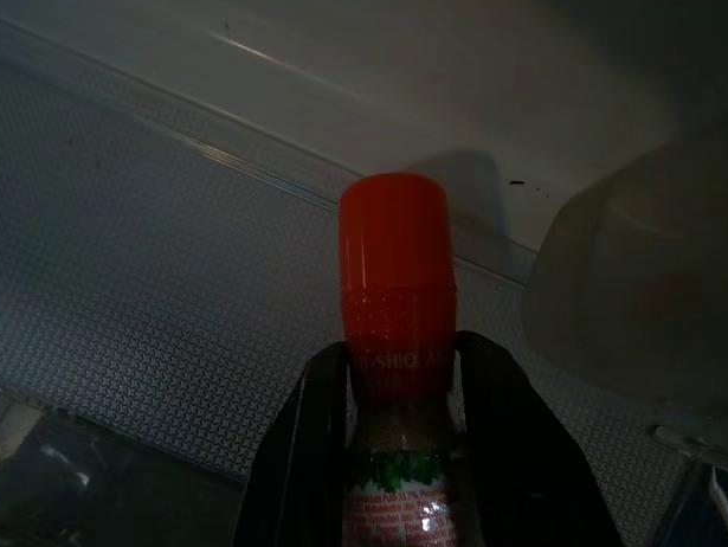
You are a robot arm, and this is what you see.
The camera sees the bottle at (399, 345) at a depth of 9.0 cm.
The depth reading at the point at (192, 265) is 12.1 cm.
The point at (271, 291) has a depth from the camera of 12.0 cm.
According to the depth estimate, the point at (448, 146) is 12.0 cm from the camera.
